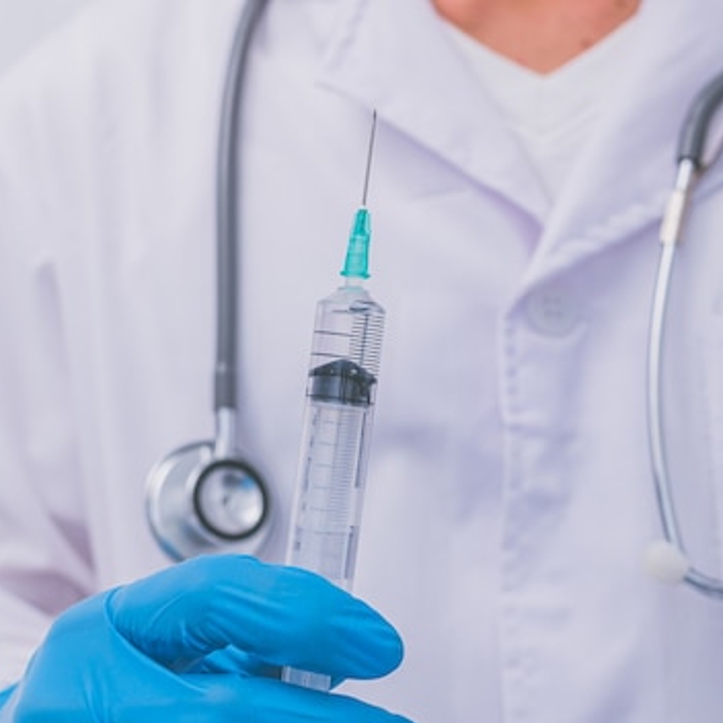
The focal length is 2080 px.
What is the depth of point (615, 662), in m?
0.751
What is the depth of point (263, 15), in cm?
82.4
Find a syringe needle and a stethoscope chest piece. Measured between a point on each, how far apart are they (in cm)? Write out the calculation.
Syringe needle: pixel (360, 220), depth ~ 61.5 cm
Stethoscope chest piece: pixel (206, 504), depth ~ 75.4 cm
Offset in the image plane ~ 11.1 cm
Depth offset = 75.4 - 61.5 = 13.9 cm
Distance = sqrt(offset in the image plane**2 + depth offset**2) = sqrt(11.1**2 + 13.9**2) = 17.8 cm
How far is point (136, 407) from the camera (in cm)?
80.8
